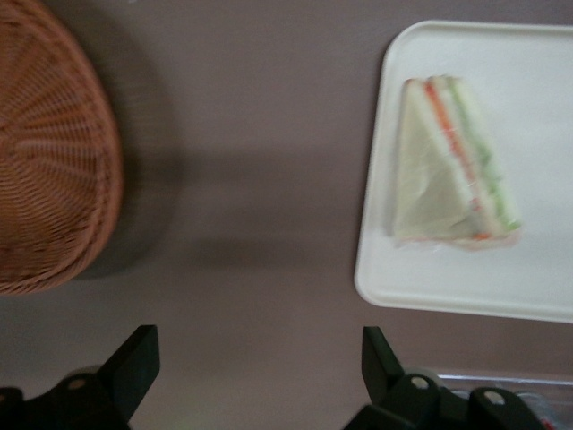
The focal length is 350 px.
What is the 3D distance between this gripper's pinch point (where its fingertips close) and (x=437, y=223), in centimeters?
20.4

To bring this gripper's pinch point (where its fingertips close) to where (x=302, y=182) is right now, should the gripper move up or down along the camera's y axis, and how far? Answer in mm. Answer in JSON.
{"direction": "up", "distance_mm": 89}

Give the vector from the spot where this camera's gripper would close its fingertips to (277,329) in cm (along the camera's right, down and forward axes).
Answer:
(-0.1, 7.3, 23.3)

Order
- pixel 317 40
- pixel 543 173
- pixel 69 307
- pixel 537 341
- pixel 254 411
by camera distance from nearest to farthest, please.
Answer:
1. pixel 317 40
2. pixel 543 173
3. pixel 537 341
4. pixel 69 307
5. pixel 254 411

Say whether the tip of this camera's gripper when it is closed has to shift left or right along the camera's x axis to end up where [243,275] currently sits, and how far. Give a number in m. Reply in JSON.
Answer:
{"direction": "left", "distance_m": 0.037}

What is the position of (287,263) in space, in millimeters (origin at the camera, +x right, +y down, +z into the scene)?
(-1, 47, 367)

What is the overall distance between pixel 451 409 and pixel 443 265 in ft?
0.909

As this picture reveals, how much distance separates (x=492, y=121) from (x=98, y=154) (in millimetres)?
341

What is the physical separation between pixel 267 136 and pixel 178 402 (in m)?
0.359

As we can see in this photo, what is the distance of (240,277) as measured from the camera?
37.7 cm

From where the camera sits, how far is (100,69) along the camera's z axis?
31.3 cm

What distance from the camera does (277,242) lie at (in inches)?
14.16

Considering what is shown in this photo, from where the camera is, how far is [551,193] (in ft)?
1.052

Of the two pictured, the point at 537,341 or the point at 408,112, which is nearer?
the point at 408,112

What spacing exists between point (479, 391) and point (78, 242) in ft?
1.117

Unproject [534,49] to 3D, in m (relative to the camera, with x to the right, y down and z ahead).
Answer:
(0.202, -0.139, 0.284)

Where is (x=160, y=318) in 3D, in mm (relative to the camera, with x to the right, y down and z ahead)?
(-150, 115, 403)

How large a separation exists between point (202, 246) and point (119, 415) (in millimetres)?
288

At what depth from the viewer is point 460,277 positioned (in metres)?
0.355

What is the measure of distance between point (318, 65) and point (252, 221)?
15.8cm

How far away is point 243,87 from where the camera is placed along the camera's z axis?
1.020 feet

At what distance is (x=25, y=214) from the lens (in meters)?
0.356

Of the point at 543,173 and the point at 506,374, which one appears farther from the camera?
the point at 506,374

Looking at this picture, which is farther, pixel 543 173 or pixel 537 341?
pixel 537 341

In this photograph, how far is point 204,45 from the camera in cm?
30.1

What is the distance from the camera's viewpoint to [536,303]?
35.7 cm

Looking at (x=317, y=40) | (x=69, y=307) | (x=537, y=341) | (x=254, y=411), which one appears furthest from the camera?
(x=254, y=411)
